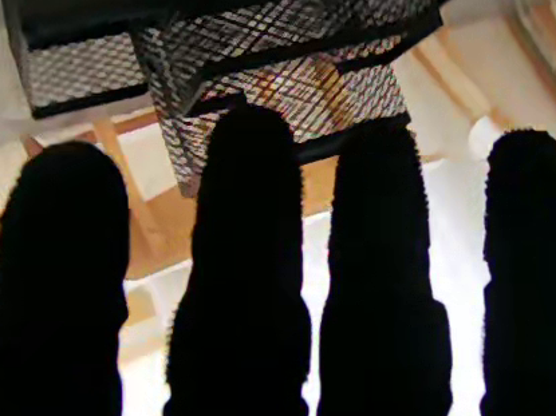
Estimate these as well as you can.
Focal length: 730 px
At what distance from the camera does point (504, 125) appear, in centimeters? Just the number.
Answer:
61.3
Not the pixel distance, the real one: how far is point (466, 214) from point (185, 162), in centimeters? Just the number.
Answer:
32.0
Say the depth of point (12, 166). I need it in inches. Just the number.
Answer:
21.7
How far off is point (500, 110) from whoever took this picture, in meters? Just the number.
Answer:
0.617
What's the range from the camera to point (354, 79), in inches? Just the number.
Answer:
12.8
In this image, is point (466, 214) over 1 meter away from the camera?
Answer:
no
